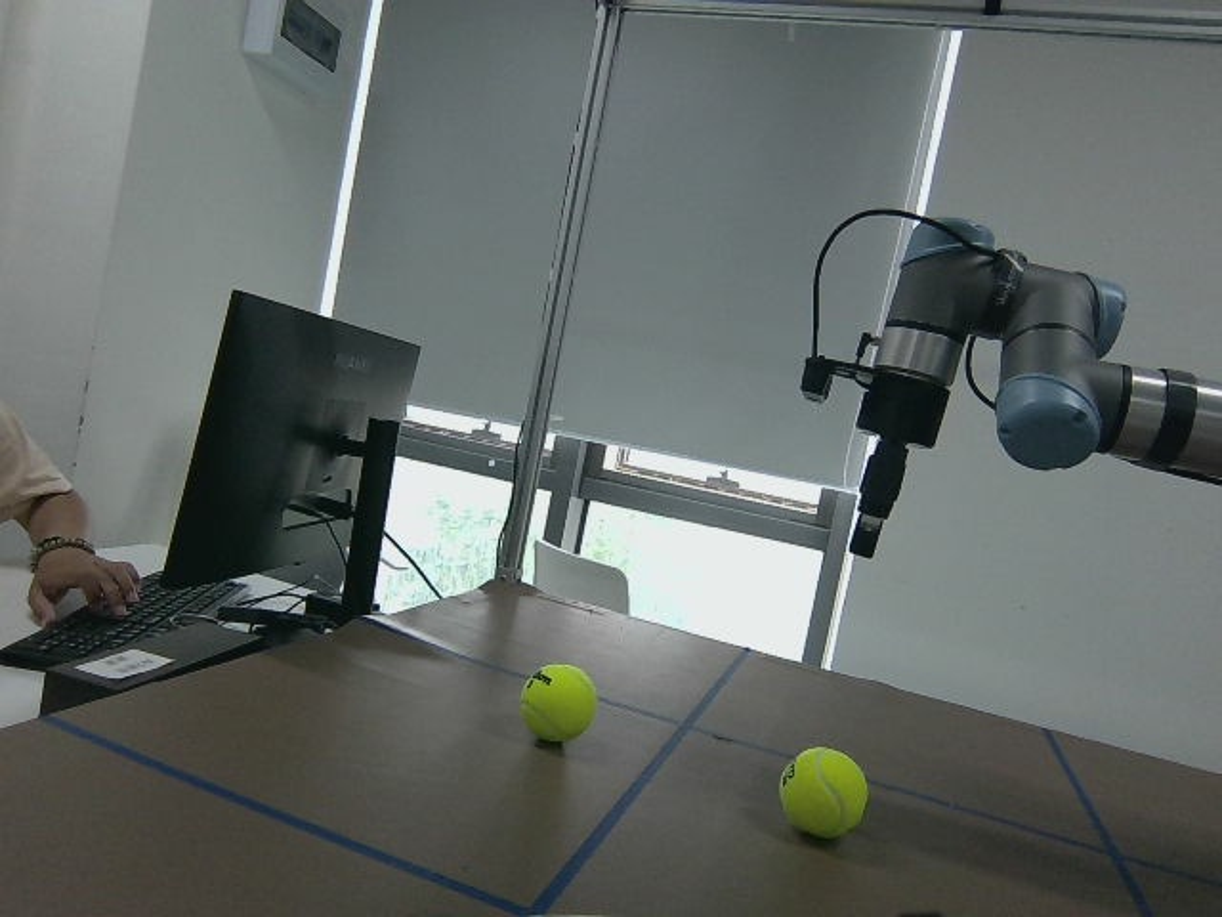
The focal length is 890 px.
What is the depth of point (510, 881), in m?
0.56
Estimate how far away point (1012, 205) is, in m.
2.23
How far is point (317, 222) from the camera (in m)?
2.75
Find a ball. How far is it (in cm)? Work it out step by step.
Position in the image: (825, 791)
Opposite edges: (823, 747), (823, 837)
Size in the image = 837 − 747 = 90 px
Actual size ≈ 6.6 cm
Depth = focal length × actual size ÷ size in the image = 890 × 6.6 ÷ 90 = 65.3 cm
